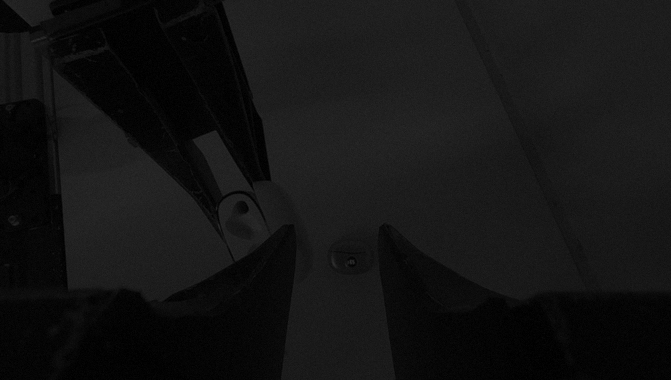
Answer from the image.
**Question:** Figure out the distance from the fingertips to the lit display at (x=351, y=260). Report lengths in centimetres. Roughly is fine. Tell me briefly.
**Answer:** Roughly 32 centimetres.

